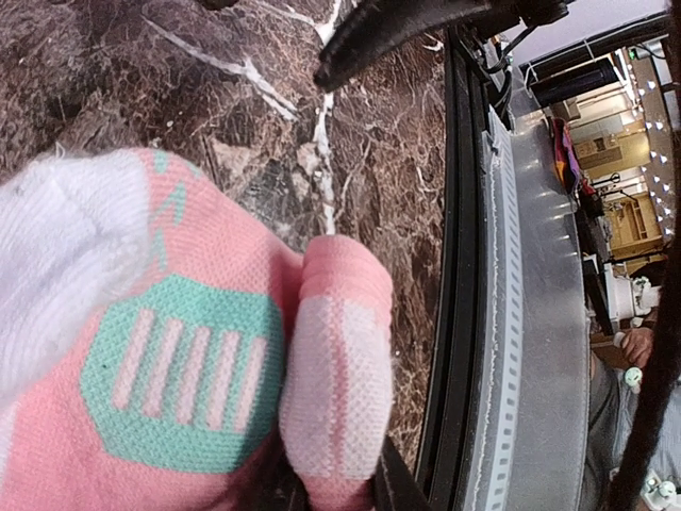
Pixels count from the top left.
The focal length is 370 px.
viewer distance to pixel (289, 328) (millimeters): 91
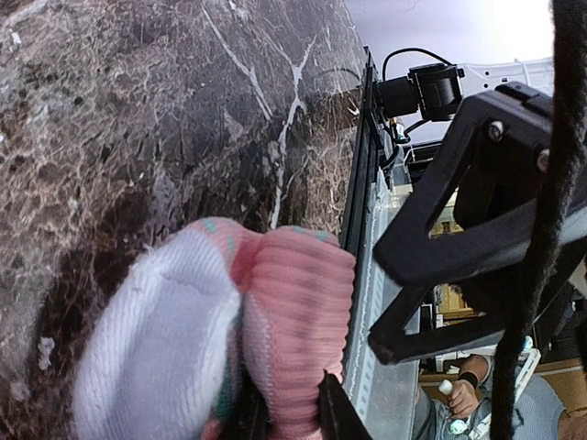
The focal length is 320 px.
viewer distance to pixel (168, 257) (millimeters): 73
